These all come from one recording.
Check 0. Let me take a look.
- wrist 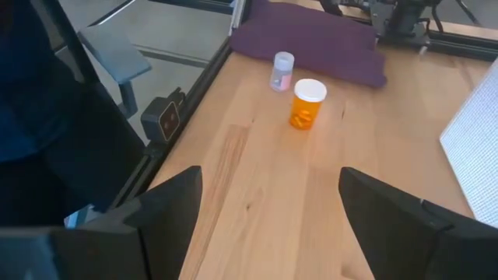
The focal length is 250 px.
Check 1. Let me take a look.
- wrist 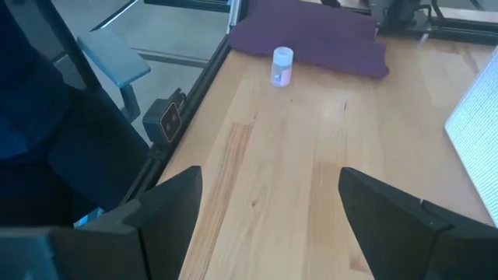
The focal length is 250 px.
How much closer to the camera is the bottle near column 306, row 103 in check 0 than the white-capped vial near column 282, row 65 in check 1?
6.3 cm.
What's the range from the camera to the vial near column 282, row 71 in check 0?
Approx. 41.6 cm.
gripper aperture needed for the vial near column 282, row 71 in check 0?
Approx. 3.3 cm.
